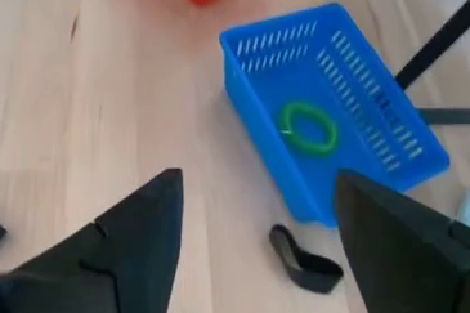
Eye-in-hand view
Which way must you shift to be aligned with the blue basket at (x=338, y=107): left or right?
right

How far ahead, along the approach direction, is the blue basket at (x=338, y=107) from the gripper fingers (inches)? Roughly is fine.
10

